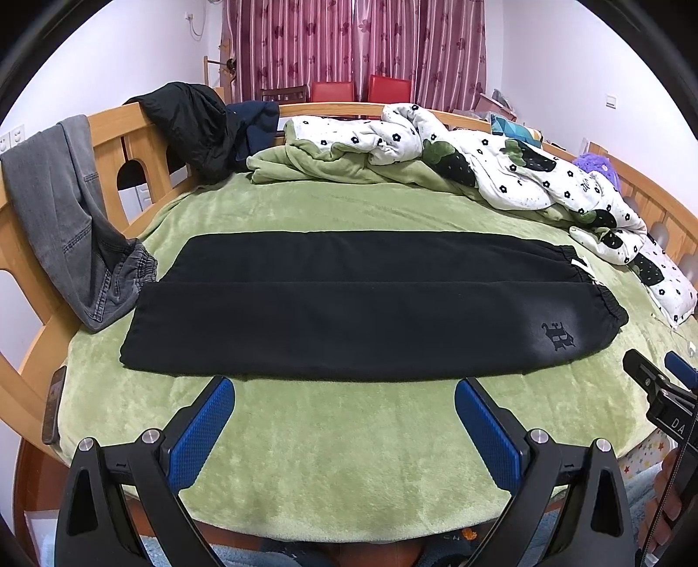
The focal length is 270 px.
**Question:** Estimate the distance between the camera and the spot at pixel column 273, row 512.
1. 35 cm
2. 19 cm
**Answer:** 2.

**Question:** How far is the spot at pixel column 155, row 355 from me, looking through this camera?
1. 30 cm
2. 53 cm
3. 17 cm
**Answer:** 1.

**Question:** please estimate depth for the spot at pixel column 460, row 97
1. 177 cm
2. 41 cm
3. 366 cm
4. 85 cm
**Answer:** 1.

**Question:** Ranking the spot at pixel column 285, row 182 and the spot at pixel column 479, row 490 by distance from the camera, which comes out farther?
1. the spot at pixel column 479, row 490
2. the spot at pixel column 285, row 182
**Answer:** 2.

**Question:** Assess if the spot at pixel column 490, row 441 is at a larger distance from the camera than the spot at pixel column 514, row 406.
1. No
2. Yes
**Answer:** 1.

